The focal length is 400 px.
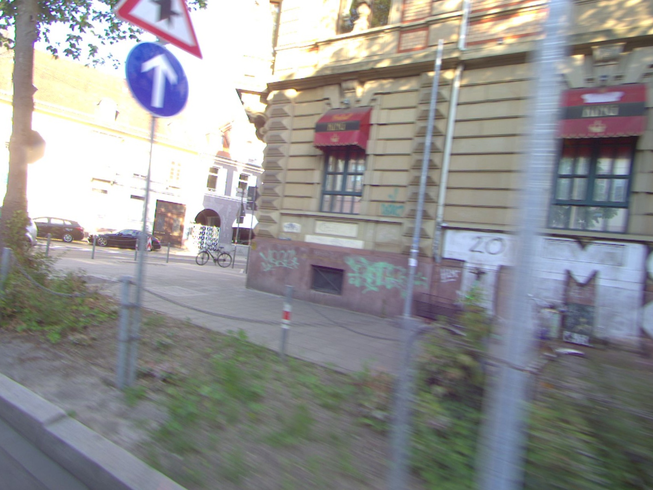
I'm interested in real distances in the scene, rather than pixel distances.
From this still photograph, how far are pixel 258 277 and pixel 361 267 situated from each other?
287 centimetres

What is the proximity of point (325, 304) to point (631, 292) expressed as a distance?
5.54 meters

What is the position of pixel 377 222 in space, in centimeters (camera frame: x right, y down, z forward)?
(110, -47, 865)

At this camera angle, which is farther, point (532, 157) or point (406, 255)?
point (406, 255)

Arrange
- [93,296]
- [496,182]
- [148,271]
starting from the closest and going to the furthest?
[93,296], [496,182], [148,271]

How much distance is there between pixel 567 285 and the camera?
6.55 metres

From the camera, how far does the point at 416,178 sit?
8.05 metres

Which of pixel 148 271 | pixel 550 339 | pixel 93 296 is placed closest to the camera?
pixel 550 339

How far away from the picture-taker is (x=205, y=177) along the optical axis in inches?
1408

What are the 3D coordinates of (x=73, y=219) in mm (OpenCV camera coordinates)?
(-16509, -1576, 26553)

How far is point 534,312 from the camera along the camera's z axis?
6.14 feet

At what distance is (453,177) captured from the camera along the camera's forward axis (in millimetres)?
7867

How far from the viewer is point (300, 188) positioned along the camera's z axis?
32.0ft

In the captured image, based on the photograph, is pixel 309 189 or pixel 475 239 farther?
pixel 309 189

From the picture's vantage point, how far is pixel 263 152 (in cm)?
1035

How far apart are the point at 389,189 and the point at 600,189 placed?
148 inches

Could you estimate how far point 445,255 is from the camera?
309 inches

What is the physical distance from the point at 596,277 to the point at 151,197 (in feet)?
108

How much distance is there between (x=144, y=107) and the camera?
131 inches

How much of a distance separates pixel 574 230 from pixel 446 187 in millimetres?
2323

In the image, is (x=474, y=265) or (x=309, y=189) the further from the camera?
(x=309, y=189)

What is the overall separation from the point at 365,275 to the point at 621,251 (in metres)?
4.45

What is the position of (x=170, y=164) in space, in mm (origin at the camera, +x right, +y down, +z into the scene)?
(-13093, -6492, 34094)
